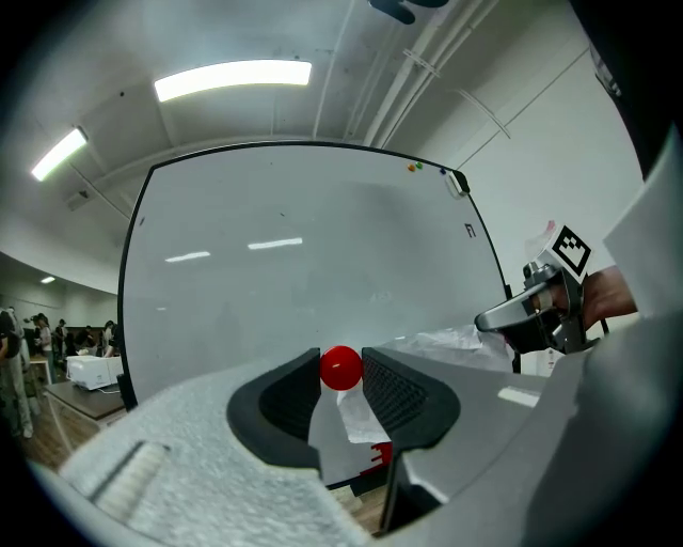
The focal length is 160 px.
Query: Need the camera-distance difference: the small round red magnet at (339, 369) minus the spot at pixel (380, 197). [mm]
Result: -326
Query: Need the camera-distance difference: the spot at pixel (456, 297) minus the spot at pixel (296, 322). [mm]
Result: 114
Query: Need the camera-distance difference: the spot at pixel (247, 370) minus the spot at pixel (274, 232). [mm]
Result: -81
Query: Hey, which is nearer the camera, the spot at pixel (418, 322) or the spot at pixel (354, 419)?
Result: spot at pixel (354, 419)
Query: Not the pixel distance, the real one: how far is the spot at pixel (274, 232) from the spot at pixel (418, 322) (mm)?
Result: 380
